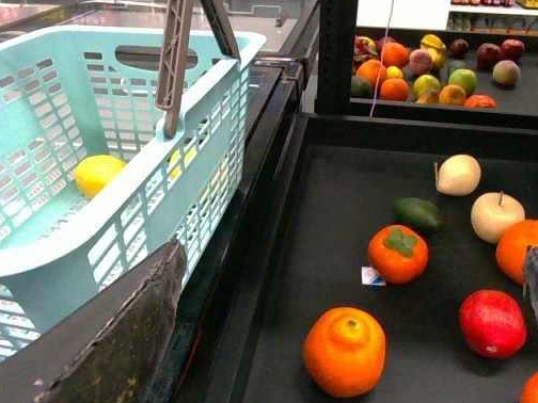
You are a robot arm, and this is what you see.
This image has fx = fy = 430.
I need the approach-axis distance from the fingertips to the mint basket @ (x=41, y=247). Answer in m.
0.066m

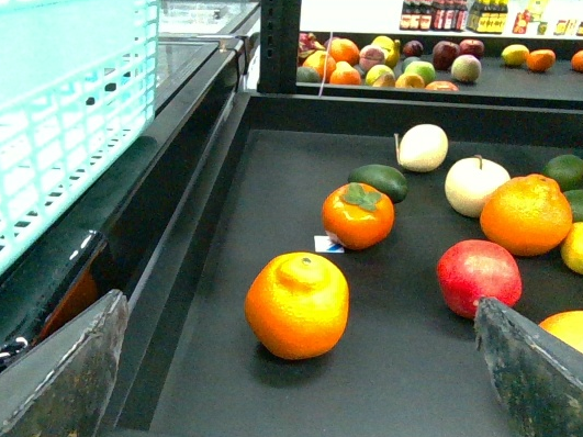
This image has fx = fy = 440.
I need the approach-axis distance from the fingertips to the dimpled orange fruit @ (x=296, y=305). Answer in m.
0.215m

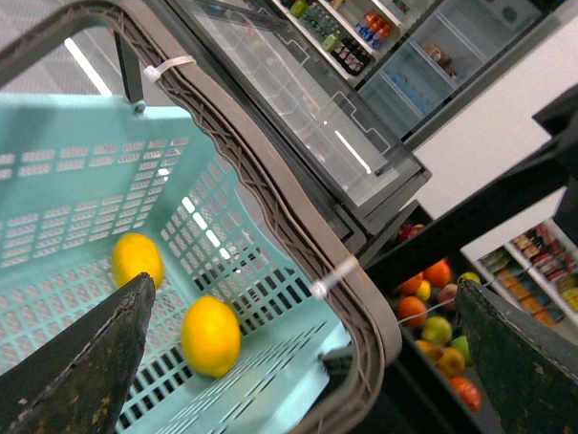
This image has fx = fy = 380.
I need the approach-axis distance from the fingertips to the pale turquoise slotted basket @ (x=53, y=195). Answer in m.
0.223m

